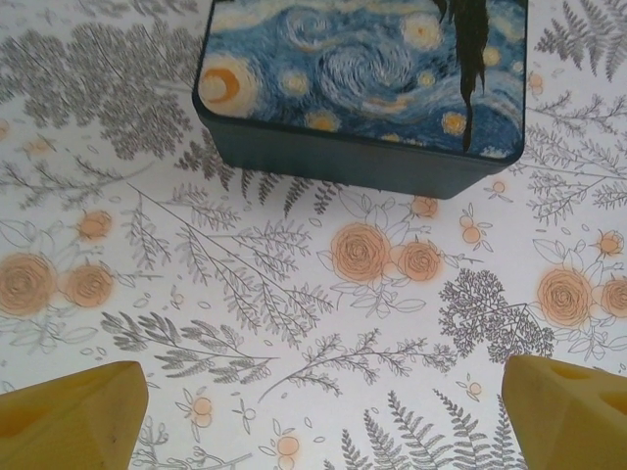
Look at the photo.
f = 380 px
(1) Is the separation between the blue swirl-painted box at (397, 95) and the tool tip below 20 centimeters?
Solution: yep
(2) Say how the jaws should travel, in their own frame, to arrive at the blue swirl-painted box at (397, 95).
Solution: 3.9 centimeters right / 5.1 centimeters up / 14.0 centimeters forward
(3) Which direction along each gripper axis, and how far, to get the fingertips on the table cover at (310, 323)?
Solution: 0.7 centimeters left / 8.8 centimeters down / 12.9 centimeters forward
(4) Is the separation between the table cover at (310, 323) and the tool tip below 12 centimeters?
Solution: nope
